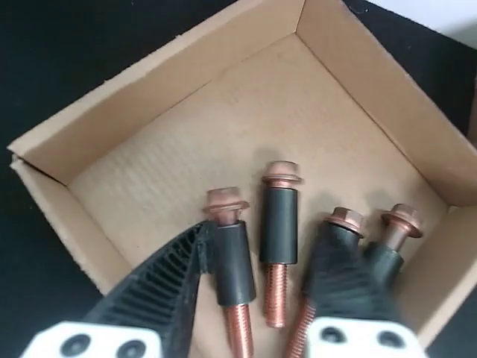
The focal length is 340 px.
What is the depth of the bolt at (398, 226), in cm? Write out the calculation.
Actual size ≈ 2.0 cm
Endpoints: (383, 237), (417, 214)
Size in pixels = √((417 − 383)² + (237 − 214)²) = 41 px
Depth = focal length × actual size / size in pixels = 340 × 2.0 / 41 = 16.6 cm
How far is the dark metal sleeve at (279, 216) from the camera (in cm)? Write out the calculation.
Actual size ≈ 3.5 cm
Endpoints: (278, 262), (281, 188)
Size in pixels = √((281 − 278)² + (262 − 188)²) = 74 px
Depth = focal length × actual size / size in pixels = 340 × 3.5 / 74 = 16.1 cm
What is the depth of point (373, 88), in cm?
18.5
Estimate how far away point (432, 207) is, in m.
0.193
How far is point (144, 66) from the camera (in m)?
0.144
